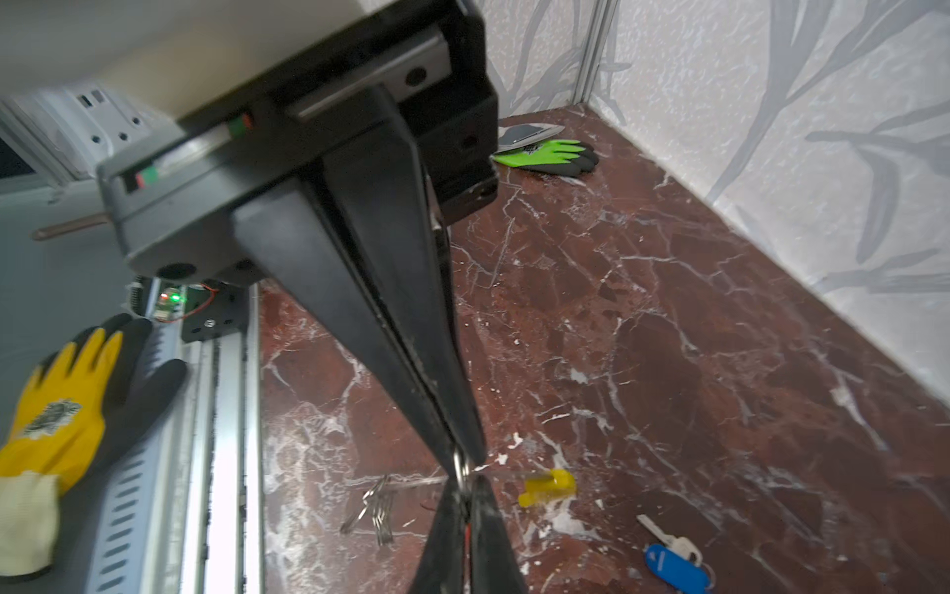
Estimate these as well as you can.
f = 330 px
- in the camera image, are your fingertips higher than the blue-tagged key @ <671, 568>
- Yes.
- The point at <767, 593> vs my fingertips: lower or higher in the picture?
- The point at <767, 593> is lower in the picture.
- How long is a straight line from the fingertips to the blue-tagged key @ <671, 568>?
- 300 millimetres away.
